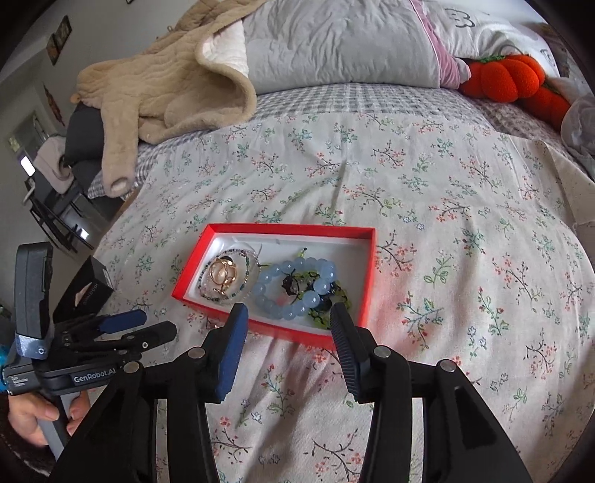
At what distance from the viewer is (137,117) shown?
26.48 inches

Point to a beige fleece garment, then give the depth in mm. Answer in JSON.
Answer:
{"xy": [167, 89], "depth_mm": 661}

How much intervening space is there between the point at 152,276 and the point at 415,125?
1.626 ft

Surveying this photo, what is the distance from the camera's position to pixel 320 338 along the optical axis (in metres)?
0.150

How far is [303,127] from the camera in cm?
38.1

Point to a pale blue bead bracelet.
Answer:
(294, 286)

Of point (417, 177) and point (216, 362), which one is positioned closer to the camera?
point (216, 362)

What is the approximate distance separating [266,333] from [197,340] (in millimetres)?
93

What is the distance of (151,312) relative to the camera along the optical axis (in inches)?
10.07

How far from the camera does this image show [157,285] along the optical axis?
287 millimetres

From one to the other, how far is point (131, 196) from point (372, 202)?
0.743m

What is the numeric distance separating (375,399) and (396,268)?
0.169 metres

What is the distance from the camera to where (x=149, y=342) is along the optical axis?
5.86 inches

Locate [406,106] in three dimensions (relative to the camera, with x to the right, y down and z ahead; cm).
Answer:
(23.2, -29.1, 34.9)

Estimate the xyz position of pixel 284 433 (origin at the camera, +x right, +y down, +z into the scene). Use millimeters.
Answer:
(-6, 154, 148)

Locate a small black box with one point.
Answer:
[84, 294]

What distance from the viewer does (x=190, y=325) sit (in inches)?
9.35

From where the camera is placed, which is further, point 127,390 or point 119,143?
point 119,143

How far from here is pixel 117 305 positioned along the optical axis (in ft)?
0.928

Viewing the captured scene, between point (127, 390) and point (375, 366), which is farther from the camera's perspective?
point (375, 366)

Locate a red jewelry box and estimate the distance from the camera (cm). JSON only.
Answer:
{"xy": [364, 282], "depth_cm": 16.3}
